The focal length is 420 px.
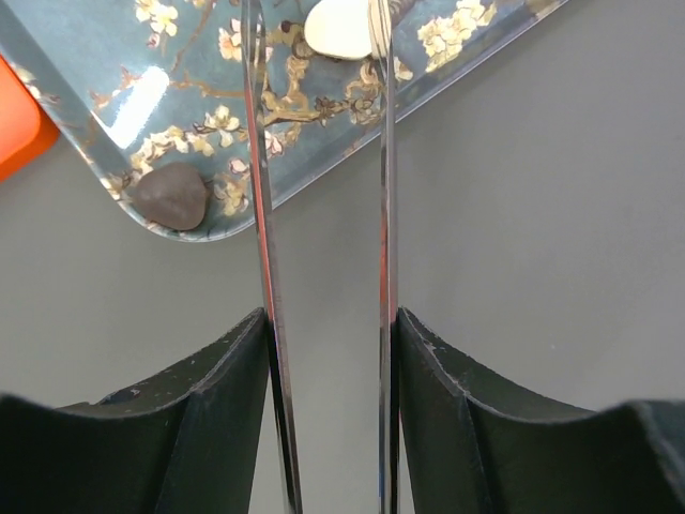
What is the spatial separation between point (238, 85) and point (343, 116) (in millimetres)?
54

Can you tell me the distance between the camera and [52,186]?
0.211 m

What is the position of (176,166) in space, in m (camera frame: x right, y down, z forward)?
(-0.077, -0.044, 0.194)

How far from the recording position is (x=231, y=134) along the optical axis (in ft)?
0.691

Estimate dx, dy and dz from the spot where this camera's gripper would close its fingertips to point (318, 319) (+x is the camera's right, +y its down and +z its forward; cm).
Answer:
(-0.9, 1.2, 7.7)

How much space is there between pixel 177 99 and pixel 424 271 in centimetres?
15.4

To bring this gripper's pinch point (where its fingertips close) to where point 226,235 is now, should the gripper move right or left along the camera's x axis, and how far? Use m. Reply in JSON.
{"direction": "left", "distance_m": 0.052}

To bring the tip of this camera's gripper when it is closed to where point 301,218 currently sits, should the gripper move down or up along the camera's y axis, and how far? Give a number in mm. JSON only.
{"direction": "up", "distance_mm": 42}

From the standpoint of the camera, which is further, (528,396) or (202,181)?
(202,181)

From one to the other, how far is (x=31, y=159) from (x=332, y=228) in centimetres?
15.5

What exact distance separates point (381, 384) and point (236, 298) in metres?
0.088

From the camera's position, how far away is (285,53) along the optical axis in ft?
0.680

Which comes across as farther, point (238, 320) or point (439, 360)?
point (238, 320)

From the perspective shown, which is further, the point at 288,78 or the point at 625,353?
the point at 625,353

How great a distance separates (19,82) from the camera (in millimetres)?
195

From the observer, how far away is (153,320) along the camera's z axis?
0.221 metres

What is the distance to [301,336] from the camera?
0.741 ft

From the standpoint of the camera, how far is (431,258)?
22.6 centimetres

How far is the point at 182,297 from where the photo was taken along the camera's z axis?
0.220m

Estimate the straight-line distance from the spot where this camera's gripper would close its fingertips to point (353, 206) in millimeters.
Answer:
87

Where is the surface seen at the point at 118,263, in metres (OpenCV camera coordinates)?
(-0.117, 0.002, 0.217)

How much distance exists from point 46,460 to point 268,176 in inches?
7.19

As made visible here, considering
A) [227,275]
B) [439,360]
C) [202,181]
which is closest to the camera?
[439,360]

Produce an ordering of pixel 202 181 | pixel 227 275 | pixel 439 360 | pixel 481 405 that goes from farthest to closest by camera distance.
pixel 227 275 → pixel 202 181 → pixel 439 360 → pixel 481 405

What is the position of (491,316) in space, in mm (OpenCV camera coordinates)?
(83, 31, 232)

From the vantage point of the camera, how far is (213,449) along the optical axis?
0.078 metres

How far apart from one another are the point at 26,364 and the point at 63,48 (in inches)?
6.39
